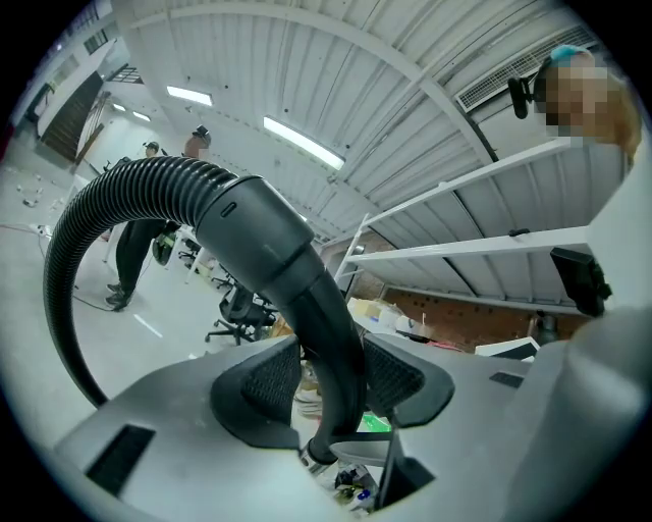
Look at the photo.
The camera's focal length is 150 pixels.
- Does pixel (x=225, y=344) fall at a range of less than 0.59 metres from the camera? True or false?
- False
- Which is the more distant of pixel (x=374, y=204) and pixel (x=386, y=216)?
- Pixel (x=374, y=204)
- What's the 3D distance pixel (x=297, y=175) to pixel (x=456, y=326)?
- 3.60 metres
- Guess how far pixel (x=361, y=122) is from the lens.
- 1.45 metres
